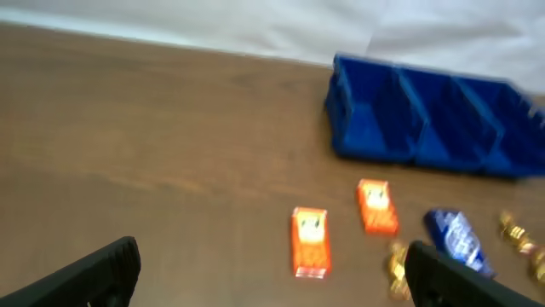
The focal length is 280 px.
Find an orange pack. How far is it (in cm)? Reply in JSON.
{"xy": [309, 218], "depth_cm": 30.0}
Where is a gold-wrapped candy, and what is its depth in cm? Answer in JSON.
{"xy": [400, 292], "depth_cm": 26.7}
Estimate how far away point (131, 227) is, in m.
0.278
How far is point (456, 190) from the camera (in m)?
0.377
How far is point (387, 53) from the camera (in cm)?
56.2
